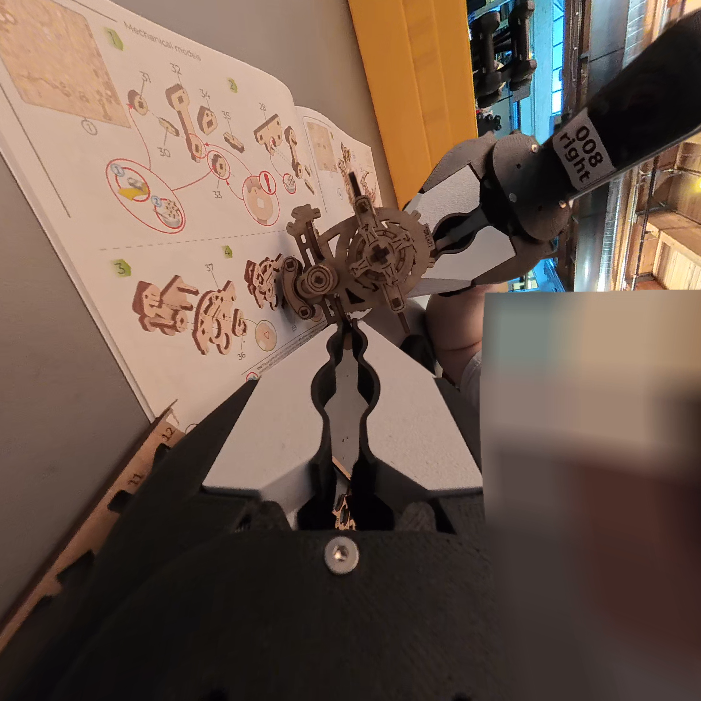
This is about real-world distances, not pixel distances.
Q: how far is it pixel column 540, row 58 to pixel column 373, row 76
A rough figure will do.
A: approximately 654 cm
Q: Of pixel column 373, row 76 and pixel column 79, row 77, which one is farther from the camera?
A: pixel column 373, row 76
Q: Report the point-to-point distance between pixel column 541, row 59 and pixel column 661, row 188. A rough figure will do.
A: approximately 265 cm
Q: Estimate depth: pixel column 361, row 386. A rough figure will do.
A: approximately 11 cm
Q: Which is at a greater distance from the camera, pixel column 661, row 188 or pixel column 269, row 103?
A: pixel column 661, row 188
